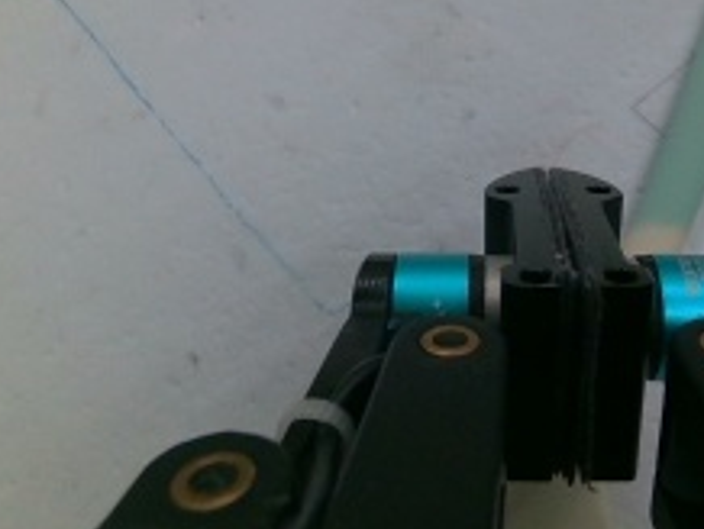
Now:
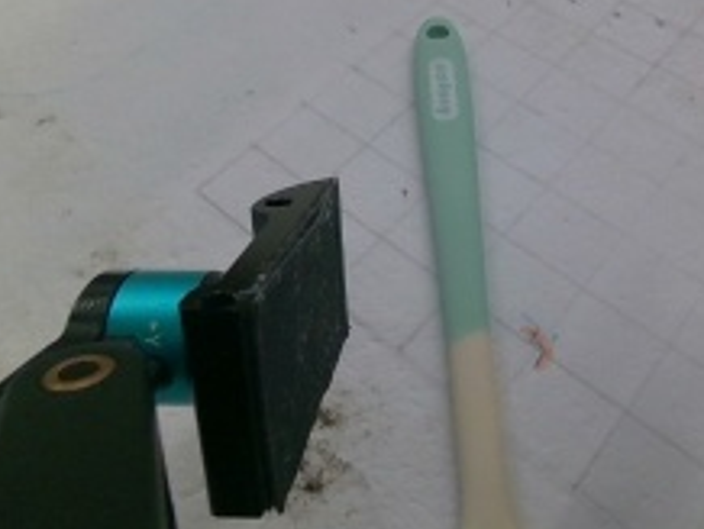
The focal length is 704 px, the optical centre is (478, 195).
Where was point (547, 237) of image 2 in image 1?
out of view
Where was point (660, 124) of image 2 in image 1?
out of view
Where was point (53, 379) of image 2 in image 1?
on the gripper
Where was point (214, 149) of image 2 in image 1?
[644, 54]
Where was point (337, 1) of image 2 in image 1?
out of view
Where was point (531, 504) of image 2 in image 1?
out of view
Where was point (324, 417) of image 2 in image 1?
out of view
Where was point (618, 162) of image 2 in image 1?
out of view
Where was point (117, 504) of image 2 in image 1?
on the gripper
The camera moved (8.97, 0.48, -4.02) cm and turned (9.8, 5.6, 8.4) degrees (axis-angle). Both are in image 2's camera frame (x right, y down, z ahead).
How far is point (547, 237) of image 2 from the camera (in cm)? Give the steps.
In image 1: out of view, so can't triangulate
Depth ~ 17.8 cm
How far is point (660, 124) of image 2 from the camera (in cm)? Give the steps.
In image 1: out of view, so can't triangulate
Depth ~ 20.1 cm
